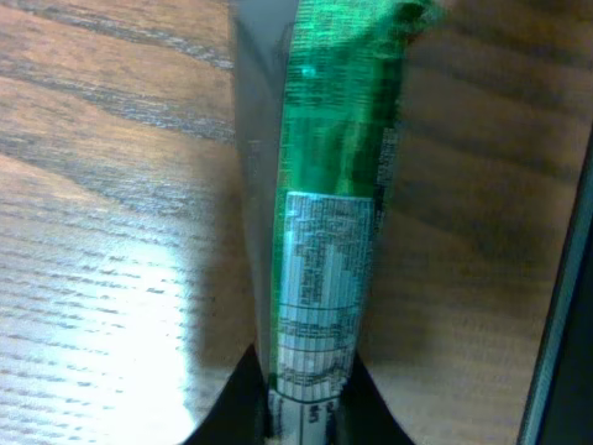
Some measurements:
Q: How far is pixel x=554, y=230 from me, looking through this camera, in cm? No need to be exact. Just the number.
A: 10
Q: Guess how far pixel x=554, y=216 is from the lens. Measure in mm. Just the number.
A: 95
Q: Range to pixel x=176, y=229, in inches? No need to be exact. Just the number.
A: 4
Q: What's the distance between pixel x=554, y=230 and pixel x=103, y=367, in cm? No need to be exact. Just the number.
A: 11
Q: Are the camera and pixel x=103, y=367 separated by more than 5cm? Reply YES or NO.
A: YES.
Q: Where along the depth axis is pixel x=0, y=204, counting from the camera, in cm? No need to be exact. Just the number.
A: 9
